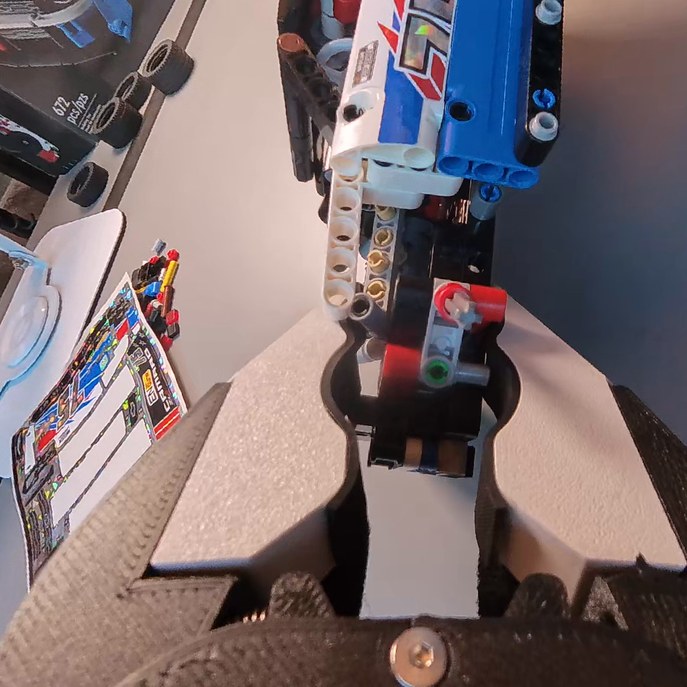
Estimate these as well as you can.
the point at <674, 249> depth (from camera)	146 mm
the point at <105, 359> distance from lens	357 mm
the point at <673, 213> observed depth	150 mm
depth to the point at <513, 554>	69 mm
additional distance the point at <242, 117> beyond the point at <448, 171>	271 mm
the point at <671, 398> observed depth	134 mm
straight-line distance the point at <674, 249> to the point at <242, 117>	325 mm
